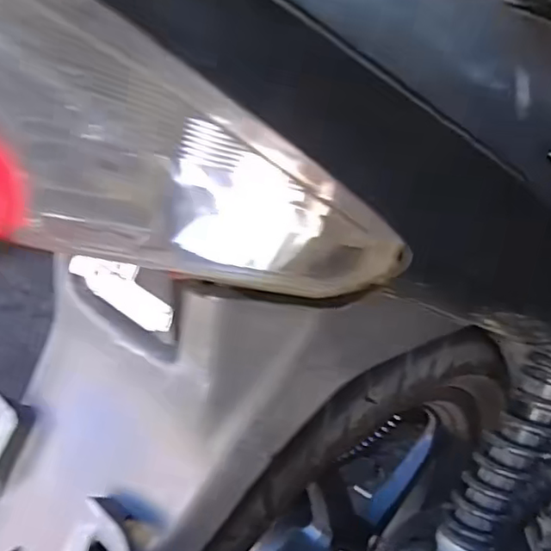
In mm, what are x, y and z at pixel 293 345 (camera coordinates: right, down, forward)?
(6, 29, 230)

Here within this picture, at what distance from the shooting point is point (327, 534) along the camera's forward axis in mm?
496

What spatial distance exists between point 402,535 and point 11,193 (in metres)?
0.38

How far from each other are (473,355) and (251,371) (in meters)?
0.30

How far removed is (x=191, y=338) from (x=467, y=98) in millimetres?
120

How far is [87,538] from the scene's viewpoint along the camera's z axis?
0.745 ft

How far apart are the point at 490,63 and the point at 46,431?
0.24 metres

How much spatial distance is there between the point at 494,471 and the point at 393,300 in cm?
25.5

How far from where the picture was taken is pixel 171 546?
23.7 centimetres

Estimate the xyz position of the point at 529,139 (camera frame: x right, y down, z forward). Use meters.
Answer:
(0.074, -0.036, 0.194)

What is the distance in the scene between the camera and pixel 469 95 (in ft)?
0.58

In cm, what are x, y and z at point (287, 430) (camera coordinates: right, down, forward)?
(0.5, 6.8, 24.5)

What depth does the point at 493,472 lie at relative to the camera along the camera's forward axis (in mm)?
438

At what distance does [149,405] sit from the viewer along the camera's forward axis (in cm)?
24.8

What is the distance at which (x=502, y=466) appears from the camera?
434mm

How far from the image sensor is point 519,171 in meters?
0.20

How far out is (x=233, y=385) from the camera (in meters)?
0.23

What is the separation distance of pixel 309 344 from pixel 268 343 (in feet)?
0.06
